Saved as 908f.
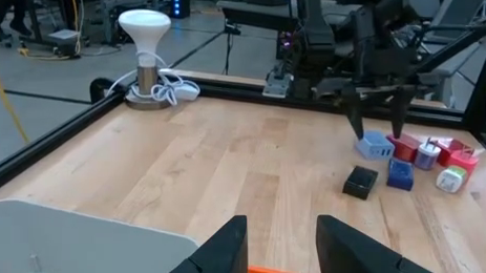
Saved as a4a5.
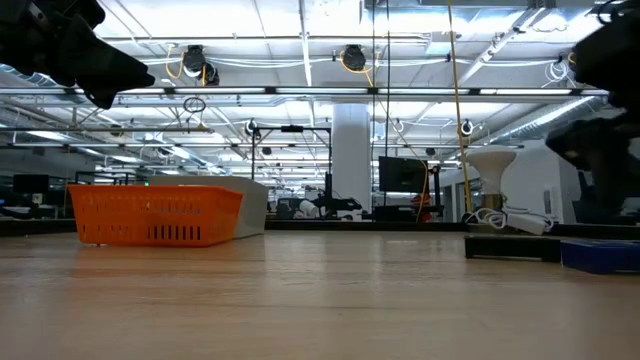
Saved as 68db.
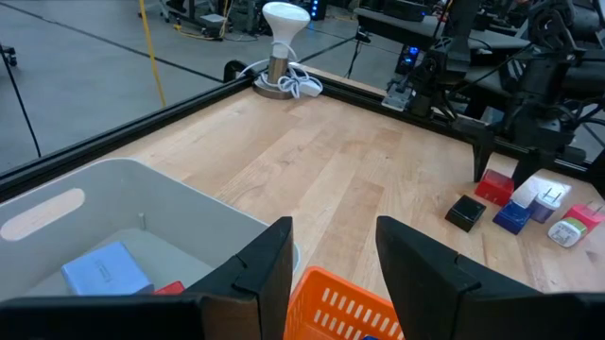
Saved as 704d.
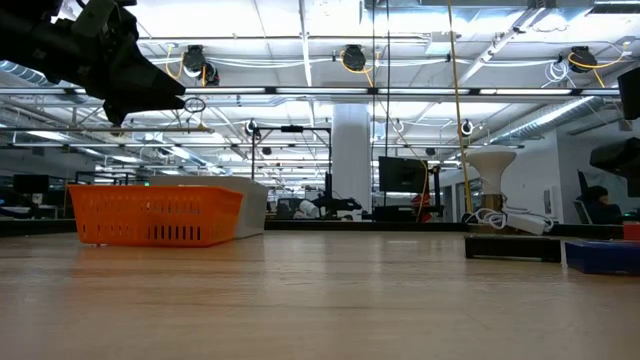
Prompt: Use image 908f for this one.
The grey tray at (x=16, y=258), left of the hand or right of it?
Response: left

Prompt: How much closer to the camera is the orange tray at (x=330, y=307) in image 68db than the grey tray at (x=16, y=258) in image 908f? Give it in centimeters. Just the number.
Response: 6.4

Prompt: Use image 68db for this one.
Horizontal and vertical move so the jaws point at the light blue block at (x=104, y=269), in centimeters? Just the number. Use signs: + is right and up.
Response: (-16.8, -9.7)

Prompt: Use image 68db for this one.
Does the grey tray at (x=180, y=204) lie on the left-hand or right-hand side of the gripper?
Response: left

